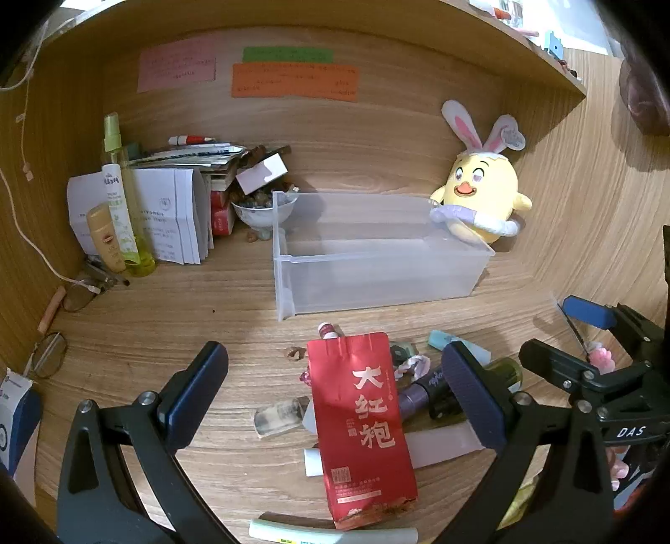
How do the spot at (187,312) and the spot at (292,432) compare, which is closer to the camera?
The spot at (292,432), it seems.
Straight-line distance, the spot at (400,303) to the spot at (313,356)?
roughly 0.17 m
need distance the spot at (202,468) to the spot at (369,76)
Just about 0.54 m.
Can you tell if the spot at (369,76) is more than 0.25 m away from the camera? Write 1 for yes and 0 for no.
1
The spot at (313,356) is less than 0.3 m from camera, true? Write 1 for yes and 0 for no.
1
